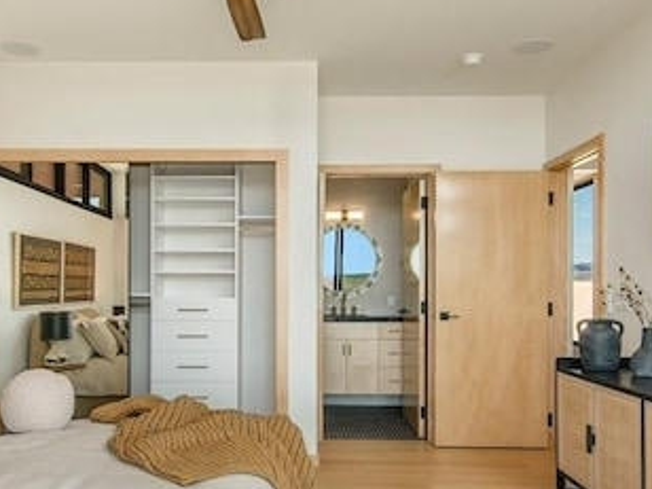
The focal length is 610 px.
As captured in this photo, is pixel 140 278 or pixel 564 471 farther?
pixel 140 278

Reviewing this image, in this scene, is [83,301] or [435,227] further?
[83,301]

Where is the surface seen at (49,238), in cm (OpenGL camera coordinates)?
(-240, 5, -518)

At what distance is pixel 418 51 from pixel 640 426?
2.55 m

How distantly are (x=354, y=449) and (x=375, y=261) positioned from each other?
102 inches

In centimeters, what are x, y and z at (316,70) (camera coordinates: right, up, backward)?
(-7, 117, -423)

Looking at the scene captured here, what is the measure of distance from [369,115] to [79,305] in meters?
3.25

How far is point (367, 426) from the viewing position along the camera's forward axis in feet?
17.7

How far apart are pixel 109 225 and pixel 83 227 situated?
0.60 metres

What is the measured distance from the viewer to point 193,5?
3.30 meters

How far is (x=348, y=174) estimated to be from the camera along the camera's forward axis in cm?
495

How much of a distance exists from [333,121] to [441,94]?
2.85 feet

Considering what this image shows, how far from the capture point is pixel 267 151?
13.7ft

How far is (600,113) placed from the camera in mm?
4012

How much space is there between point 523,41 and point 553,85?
99 cm

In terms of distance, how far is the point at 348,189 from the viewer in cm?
682

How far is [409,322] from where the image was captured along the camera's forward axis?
593cm

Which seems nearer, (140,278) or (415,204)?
(140,278)

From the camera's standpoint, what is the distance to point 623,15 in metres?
3.53

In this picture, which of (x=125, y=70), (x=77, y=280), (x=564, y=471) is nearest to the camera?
(x=564, y=471)

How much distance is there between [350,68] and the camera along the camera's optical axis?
4.28 meters

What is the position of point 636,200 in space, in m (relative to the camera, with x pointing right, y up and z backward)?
(1.76, 0.24, -3.55)

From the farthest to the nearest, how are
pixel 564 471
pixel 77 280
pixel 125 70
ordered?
pixel 77 280 → pixel 125 70 → pixel 564 471
